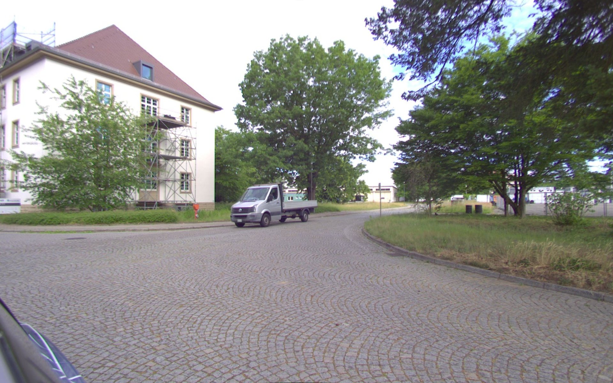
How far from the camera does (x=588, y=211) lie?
1394cm

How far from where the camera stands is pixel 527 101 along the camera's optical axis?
716cm

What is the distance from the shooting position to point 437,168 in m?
20.0

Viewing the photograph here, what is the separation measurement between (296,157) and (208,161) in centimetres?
1297

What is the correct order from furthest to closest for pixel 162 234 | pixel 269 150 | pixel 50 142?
pixel 269 150, pixel 50 142, pixel 162 234

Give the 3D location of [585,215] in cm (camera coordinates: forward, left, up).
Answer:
(1398, -1243, -106)

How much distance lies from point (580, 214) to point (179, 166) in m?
32.0

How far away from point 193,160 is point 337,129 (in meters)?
16.1

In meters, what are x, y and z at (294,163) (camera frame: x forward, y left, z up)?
(30.17, 0.65, 2.50)

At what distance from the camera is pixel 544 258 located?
6625 millimetres

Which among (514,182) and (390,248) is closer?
(390,248)

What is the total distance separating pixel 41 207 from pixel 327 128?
23838 millimetres

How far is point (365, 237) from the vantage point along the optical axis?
1433cm

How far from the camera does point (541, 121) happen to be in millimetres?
9192

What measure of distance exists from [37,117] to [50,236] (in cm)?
1503

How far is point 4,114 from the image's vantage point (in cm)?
2741

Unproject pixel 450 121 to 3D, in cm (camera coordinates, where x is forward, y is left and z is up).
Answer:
(1929, -901, 407)

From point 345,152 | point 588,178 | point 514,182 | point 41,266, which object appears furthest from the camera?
point 345,152

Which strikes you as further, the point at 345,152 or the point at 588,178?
the point at 345,152

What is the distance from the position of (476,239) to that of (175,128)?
2825cm

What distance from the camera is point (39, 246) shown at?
10.3 m

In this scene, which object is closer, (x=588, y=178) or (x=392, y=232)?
(x=392, y=232)

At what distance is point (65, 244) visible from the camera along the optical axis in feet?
35.5
